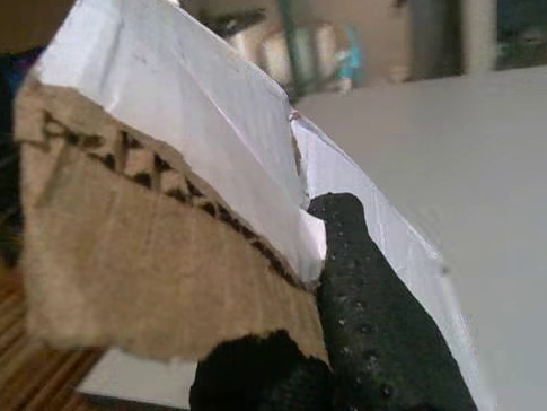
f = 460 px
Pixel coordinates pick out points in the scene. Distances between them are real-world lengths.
* **spatial distance the spot at pixel 43,312 to the spot at pixel 125,338:** 10 millimetres
* **sensor-to-spot at pixel 106,33 distance:** 81 millimetres
* **the spot at pixel 338,323 depth estimate:** 70 millimetres
* **measured depth of the spot at pixel 243,343:** 71 millimetres
* **the spot at pixel 202,239 z-depth:** 70 millimetres
* **measured depth of the spot at pixel 43,312:** 48 millimetres
* **depth reading for the spot at pixel 125,338:** 54 millimetres
* **sensor-to-spot at pixel 252,350 distance:** 70 millimetres
